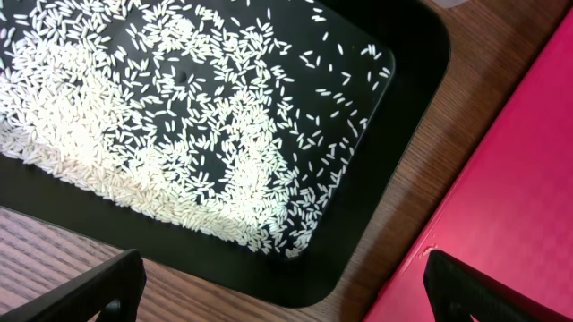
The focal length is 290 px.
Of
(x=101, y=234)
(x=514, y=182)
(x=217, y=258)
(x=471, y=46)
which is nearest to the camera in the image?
(x=101, y=234)

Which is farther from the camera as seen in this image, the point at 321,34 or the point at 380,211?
the point at 380,211

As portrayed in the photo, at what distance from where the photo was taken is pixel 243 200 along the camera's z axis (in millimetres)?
192

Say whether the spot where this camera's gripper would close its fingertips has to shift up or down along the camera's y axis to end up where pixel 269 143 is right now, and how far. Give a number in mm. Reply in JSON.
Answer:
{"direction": "up", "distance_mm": 46}

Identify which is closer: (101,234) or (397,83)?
(101,234)

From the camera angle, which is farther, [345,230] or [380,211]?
[380,211]

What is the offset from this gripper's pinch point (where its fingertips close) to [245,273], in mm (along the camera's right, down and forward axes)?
(-25, 36, 86)

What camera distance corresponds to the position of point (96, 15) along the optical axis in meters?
0.16

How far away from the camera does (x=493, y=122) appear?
22.3 centimetres

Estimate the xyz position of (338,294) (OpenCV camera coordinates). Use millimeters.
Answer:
(39, 101, 220)

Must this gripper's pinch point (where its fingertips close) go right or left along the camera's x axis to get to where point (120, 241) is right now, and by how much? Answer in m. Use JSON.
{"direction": "left", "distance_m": 0.087}

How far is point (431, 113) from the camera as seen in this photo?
0.21 metres

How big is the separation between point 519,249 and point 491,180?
0.07 m

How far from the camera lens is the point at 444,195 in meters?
0.23

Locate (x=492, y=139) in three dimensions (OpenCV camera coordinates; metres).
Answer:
(0.159, -0.017, 0.223)

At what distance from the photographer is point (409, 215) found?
0.726 ft

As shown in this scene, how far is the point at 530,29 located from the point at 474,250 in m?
0.18

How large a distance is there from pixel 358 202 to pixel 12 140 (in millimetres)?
204

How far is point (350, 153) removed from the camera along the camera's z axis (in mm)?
201

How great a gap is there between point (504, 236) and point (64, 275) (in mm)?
326

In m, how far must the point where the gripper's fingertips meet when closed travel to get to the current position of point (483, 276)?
0.06

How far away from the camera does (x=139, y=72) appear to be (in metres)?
0.17

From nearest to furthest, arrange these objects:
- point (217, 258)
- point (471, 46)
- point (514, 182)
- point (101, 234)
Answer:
point (101, 234) → point (217, 258) → point (471, 46) → point (514, 182)

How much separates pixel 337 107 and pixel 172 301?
0.17 m

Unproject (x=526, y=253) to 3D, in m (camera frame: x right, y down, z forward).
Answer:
(0.205, 0.078, 0.245)

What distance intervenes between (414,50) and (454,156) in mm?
91

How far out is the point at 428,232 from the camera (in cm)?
22.4
